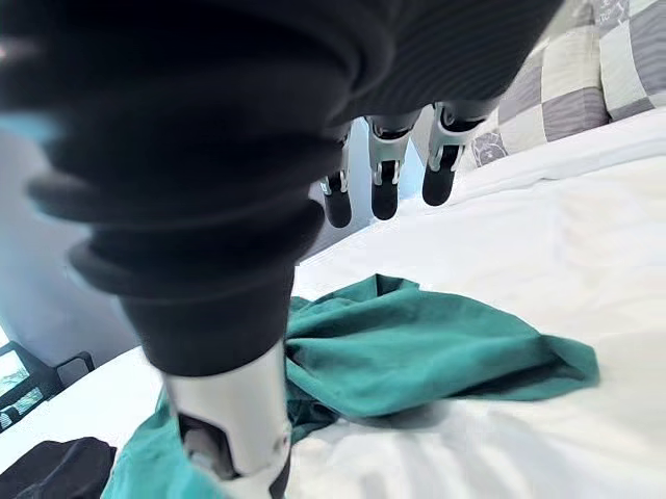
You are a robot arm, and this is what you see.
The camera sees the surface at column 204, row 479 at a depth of 21.9 centimeters.
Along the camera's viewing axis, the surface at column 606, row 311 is 21.9 centimeters out.
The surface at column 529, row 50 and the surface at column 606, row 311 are 21.9 centimeters apart.
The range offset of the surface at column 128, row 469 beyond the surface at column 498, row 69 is 17.9 centimeters.
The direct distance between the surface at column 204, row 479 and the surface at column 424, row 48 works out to 26.0 centimeters.
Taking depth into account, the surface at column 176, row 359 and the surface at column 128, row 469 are 27.0 centimeters apart.
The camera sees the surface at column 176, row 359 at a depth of 6.0 centimeters.
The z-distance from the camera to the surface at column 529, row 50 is 7.4 centimeters.
